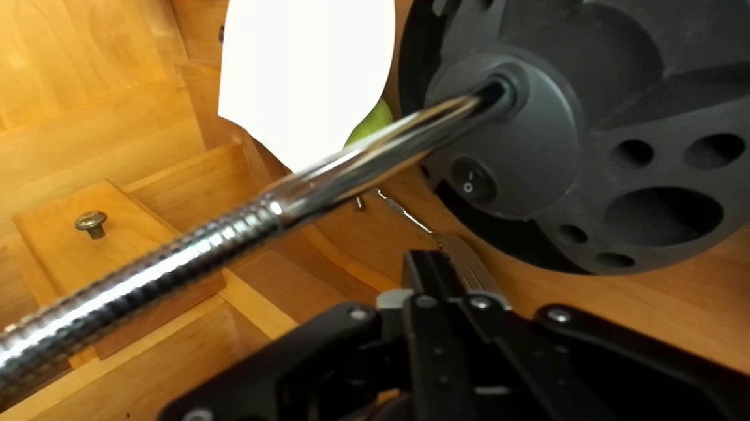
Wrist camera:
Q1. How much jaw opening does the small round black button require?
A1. roughly 0.9 in

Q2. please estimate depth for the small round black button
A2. roughly 7.7 in

